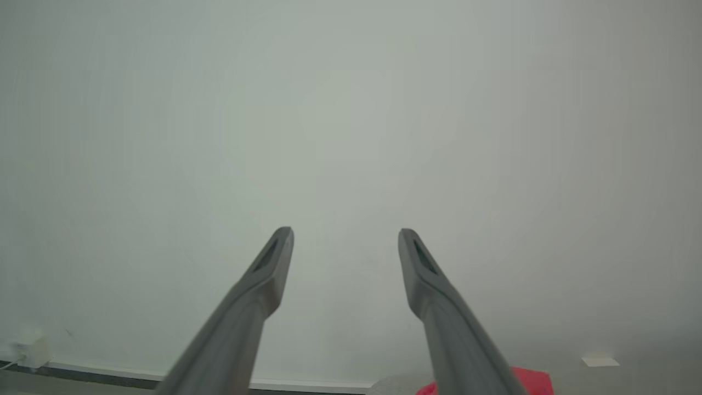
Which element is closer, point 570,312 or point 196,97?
point 196,97

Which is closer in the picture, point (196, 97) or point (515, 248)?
point (196, 97)

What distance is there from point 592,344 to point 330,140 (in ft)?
2.406

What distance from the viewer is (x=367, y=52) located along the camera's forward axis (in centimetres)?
44.0

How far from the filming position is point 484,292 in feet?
1.920

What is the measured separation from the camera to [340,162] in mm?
495

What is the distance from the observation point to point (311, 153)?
1.611ft

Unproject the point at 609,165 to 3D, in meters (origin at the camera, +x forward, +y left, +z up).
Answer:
(0.476, -0.486, 0.099)

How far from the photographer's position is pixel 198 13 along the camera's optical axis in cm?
41.7

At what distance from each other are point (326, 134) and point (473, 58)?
284 mm

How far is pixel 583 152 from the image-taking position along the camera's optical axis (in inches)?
18.83

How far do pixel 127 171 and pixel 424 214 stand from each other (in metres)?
0.582

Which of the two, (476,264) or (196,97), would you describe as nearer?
(196,97)

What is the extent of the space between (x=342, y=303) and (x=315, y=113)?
15.13 inches

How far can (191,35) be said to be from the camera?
0.428 meters

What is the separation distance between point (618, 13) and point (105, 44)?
2.841ft

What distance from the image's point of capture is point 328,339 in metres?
0.605

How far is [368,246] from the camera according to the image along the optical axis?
21.12 inches

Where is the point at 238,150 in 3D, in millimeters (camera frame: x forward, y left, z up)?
(489, 206, 126)

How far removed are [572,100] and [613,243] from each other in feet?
0.980

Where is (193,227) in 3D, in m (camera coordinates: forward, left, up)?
(0.527, 0.314, -0.018)
